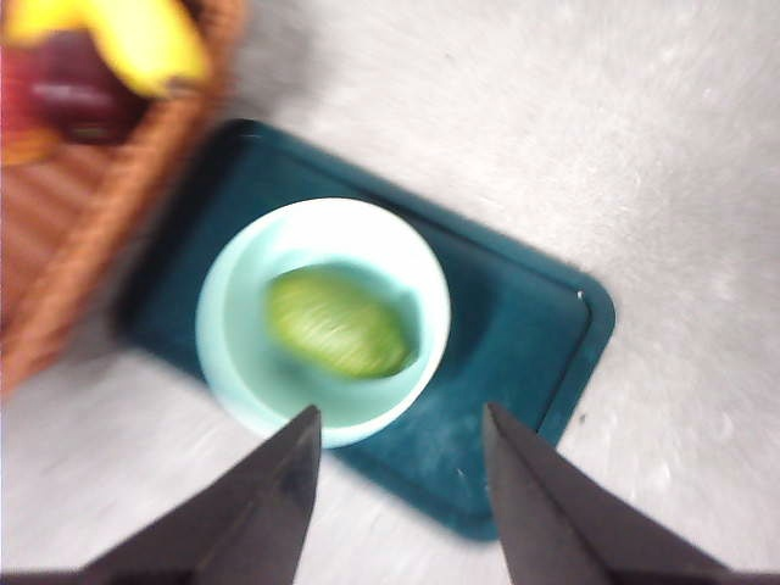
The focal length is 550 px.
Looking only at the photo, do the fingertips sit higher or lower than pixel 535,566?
The fingertips are higher in the photo.

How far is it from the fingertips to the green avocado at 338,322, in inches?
The green avocado at 338,322 is 6.0 in away.

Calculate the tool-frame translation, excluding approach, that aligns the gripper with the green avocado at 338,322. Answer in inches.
You'd move 1.2 in to the left and 1.6 in down.

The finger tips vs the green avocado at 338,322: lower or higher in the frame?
In the frame, the finger tips appear lower than the green avocado at 338,322.

